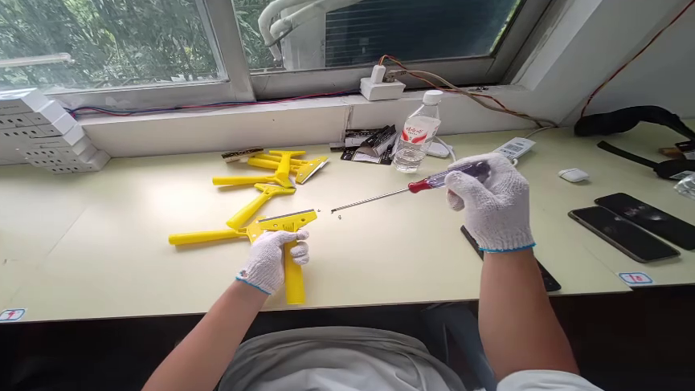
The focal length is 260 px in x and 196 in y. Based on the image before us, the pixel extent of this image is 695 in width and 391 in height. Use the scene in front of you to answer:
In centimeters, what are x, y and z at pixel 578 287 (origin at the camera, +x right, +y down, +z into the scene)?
(35.3, 19.5, 46.1)

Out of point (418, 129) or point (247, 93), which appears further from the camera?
point (247, 93)

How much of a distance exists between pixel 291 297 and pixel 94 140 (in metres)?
0.81

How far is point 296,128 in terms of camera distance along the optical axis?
709 millimetres

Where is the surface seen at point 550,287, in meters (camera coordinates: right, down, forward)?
(0.303, 0.190, 0.444)

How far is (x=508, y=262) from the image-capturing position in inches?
12.97

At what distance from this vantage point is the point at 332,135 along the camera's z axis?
2.502ft

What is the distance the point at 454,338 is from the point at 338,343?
0.753ft

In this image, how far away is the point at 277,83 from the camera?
2.326ft

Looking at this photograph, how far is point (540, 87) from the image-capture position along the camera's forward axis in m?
0.78

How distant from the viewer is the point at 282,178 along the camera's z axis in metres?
0.58

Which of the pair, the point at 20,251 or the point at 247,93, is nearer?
the point at 20,251

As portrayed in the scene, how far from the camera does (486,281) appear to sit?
357 millimetres

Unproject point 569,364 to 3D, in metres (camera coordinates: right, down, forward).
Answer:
(0.254, 0.263, 0.329)

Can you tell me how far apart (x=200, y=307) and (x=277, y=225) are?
0.25 m

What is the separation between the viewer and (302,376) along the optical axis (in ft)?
1.19

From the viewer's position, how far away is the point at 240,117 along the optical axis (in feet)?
2.15

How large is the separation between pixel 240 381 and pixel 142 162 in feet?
2.47

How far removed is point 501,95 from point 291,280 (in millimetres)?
794

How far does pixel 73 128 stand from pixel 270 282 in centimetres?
72.6
